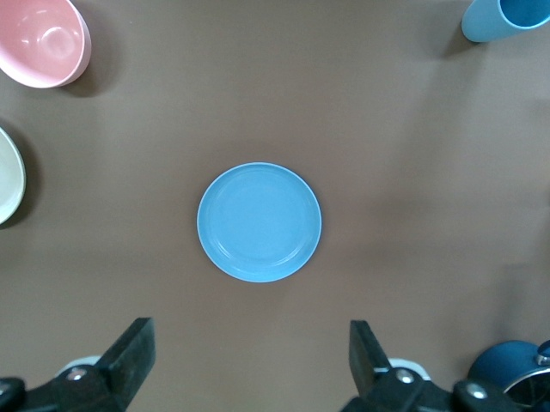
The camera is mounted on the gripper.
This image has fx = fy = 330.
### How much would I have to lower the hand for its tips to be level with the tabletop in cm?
Roughly 38.9 centimetres.

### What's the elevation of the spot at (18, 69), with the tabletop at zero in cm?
Roughly 3.5 centimetres.

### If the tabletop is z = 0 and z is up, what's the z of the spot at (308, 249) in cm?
Roughly 1.5 centimetres.

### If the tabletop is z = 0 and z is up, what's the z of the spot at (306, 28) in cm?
Roughly 0.0 centimetres.

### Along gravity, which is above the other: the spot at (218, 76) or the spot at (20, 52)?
The spot at (20, 52).

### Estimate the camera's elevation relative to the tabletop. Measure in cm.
Roughly 53.7 centimetres.

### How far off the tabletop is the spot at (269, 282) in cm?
Roughly 1.8 centimetres.

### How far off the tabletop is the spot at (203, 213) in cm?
Roughly 1.7 centimetres.

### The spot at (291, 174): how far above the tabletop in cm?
Roughly 1.6 centimetres.

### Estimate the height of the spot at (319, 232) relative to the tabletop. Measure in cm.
Roughly 1.8 centimetres.

